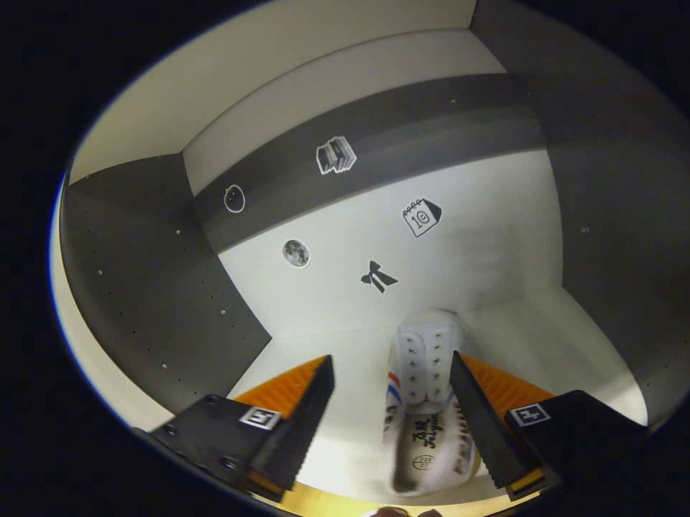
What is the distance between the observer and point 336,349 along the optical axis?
0.31m

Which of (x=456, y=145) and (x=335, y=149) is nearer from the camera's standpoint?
(x=456, y=145)

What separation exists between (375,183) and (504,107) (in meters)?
0.18

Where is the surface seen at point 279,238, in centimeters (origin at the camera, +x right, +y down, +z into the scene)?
(-9.1, -3.1, 30.2)

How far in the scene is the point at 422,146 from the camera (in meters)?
0.20

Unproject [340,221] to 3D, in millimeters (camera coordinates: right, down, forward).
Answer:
(-6, -49, 266)

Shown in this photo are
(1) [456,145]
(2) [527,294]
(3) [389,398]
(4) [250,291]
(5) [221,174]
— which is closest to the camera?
(3) [389,398]

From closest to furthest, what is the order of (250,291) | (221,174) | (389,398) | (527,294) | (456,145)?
(389,398), (456,145), (527,294), (221,174), (250,291)

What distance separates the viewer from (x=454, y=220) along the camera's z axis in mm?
224

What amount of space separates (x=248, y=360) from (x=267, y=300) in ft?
0.43

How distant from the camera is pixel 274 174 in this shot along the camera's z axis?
26.6 centimetres

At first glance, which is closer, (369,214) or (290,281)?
(369,214)

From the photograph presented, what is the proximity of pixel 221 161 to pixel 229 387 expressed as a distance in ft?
1.28

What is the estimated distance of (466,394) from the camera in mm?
90

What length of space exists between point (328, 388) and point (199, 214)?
1.223 feet

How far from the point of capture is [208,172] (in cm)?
29.8

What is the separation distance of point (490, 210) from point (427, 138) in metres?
0.11

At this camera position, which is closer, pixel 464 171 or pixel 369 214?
pixel 464 171

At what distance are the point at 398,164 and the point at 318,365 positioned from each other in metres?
0.22

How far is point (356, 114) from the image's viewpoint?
0.21 metres

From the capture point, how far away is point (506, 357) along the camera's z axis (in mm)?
170

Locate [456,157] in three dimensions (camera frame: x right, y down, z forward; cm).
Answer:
(11.1, -12.3, 19.5)

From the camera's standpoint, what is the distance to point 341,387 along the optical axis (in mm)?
233
